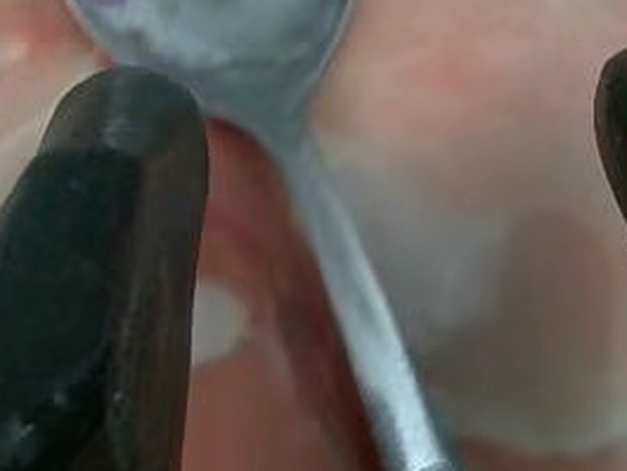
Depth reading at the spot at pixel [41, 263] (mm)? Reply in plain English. Its depth is about 65 millimeters.
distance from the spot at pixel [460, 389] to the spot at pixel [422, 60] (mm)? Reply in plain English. approx 45 millimeters
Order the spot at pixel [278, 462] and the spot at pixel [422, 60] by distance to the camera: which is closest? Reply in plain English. Should be the spot at pixel [278, 462].
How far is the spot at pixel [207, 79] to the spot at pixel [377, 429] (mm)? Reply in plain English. About 49 millimeters.
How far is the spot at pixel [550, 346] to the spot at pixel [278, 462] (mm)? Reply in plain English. They're about 34 millimeters apart.
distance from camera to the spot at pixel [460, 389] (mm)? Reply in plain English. I'd estimate 112 millimeters.
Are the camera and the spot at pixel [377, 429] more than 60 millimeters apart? Yes
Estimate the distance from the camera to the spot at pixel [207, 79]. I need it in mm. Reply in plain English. Its depth is about 122 millimeters.
